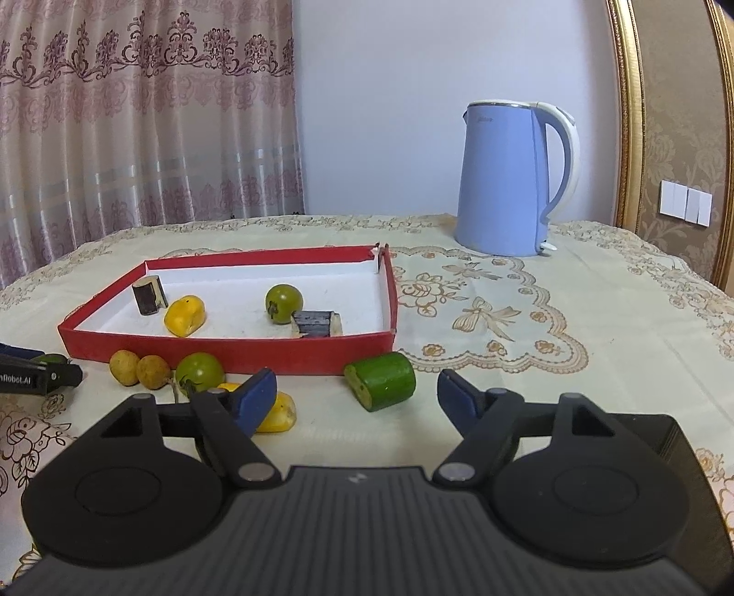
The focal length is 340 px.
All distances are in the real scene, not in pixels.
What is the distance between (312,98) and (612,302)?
134.0 centimetres

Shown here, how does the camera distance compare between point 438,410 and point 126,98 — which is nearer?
point 438,410

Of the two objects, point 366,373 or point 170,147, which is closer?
point 366,373

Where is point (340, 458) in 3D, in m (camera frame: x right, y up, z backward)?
(-0.009, -0.090, -0.168)

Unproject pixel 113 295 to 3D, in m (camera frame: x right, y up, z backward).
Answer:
(-0.284, -0.005, -0.327)

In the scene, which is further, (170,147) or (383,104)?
(383,104)

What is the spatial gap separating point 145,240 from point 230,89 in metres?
0.817

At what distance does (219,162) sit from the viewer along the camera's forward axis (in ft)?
3.691

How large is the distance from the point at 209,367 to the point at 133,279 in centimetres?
25.5

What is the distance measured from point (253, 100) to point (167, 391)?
130.0 cm

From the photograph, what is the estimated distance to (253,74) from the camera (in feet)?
3.697

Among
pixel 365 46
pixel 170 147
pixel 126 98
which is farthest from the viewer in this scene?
pixel 365 46

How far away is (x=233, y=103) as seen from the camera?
1.124 metres

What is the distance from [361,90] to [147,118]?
79.9cm

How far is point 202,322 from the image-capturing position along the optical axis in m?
0.301

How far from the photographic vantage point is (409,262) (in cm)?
44.6

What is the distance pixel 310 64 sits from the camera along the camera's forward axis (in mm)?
1199

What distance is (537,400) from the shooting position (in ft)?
0.648

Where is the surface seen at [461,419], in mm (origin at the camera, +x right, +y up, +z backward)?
(35, -43, -105)

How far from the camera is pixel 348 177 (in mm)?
1343

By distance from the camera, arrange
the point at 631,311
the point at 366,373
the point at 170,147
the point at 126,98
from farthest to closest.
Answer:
1. the point at 170,147
2. the point at 126,98
3. the point at 631,311
4. the point at 366,373

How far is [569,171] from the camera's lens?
0.376 m

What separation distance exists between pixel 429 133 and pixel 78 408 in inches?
48.80
